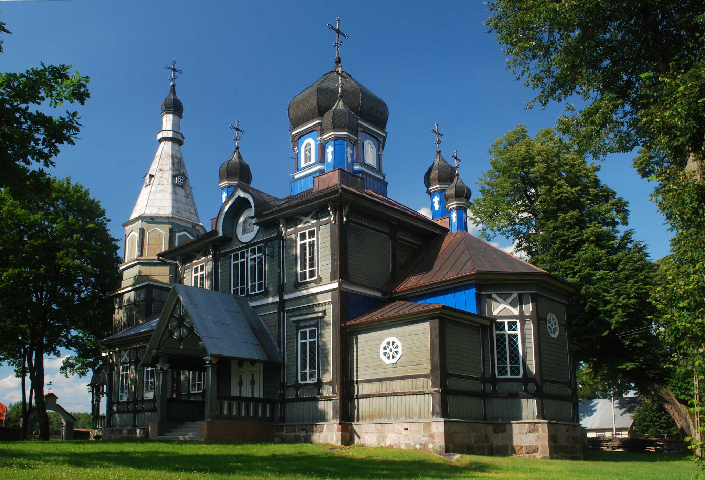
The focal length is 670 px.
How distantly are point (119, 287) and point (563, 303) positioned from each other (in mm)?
21880

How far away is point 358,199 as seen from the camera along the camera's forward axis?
20.4 m

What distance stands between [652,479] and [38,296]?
1062 inches

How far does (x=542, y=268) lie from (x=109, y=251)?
20553 millimetres

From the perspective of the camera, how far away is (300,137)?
28297mm

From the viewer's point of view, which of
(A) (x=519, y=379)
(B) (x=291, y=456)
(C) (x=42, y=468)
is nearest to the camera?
(C) (x=42, y=468)

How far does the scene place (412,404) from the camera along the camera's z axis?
17.9m

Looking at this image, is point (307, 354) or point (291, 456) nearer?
point (291, 456)

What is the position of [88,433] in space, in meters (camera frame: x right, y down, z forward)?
(-14.68, 10.78, 37.03)

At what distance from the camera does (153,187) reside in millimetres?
33938

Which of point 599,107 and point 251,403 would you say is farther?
point 251,403

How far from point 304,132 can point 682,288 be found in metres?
19.1

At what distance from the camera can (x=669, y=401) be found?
2594cm

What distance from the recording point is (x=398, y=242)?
22672mm

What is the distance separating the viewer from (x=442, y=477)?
39.2 feet

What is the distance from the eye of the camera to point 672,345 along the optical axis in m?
12.2

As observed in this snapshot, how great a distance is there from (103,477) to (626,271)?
20835 mm

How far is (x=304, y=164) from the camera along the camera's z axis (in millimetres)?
27656

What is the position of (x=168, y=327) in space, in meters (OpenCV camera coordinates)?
(-5.68, 2.71, 20.55)

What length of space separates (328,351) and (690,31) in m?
12.6

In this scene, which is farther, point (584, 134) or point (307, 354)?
point (307, 354)

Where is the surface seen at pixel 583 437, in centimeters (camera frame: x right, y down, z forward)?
(799, 684, 2308)

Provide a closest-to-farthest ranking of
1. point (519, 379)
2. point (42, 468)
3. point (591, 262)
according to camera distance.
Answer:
point (42, 468)
point (519, 379)
point (591, 262)
